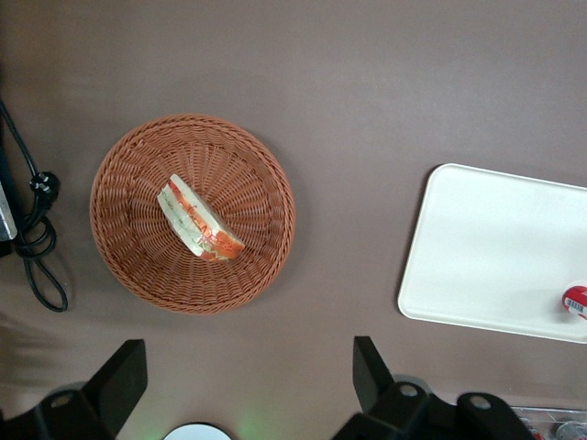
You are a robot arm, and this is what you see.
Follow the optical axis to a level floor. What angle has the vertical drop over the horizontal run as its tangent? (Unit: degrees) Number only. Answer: 77
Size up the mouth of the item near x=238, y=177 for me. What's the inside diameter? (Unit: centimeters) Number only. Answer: 27
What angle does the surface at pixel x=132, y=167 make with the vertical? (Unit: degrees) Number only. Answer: 33
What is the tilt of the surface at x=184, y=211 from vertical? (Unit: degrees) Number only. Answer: 44
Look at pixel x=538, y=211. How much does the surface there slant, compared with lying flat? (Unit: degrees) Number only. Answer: 0
